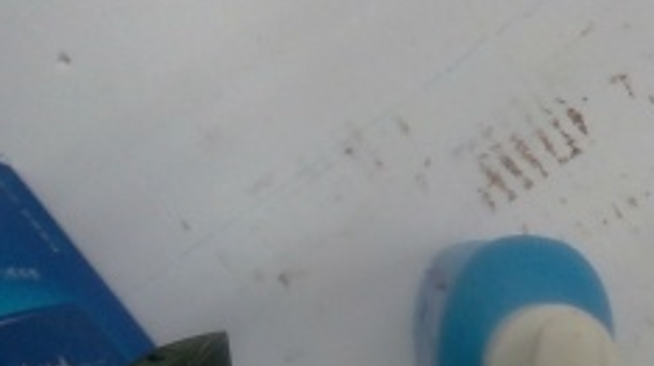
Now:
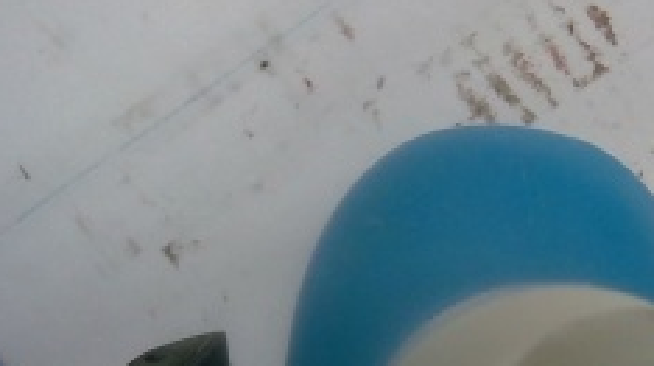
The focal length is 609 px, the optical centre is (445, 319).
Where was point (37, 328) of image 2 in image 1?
[191, 331]
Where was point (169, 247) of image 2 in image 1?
[282, 275]
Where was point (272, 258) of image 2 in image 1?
[353, 282]
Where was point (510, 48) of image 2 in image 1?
[515, 138]
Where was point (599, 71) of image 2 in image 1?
[575, 152]
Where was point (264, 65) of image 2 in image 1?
[348, 151]
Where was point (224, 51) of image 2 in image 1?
[322, 142]
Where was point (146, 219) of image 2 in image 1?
[267, 256]
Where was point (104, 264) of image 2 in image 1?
[238, 287]
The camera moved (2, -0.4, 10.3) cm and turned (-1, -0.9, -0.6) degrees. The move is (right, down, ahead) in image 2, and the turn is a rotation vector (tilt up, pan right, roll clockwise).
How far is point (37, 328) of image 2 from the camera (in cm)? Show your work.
Match in image 1: (191, 331)
Lens distortion: small
Corrected for the turn = (191, 331) rotated by (1, 0.9, 0.6) degrees = (202, 318)
Parallax in x = 202 - 37 = 165 px
Pixels from centre = 202 - 445 = -243 px
Depth = (focal length * move right - pixels from centre * move ahead) / parallax = (609 * 2 - (-243) * 10.3) / 165 = (1218 - (-2502.9)) / 165 = 3720.9 / 165 = 22.6 cm
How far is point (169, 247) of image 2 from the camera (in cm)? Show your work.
Match in image 1: (282, 275)
Lens distortion: small
Corrected for the turn = (282, 275) rotated by (1, 0.9, 0.6) degrees = (293, 263)
Parallax in x = 293 - 169 = 124 px
Pixels from centre = 293 - 445 = -152 px
Depth = (focal length * move right - pixels from centre * move ahead) / parallax = (609 * 2 - (-152) * 10.3) / 124 = (1218 - (-1565.6)) / 124 = 2783.6 / 124 = 22.4 cm
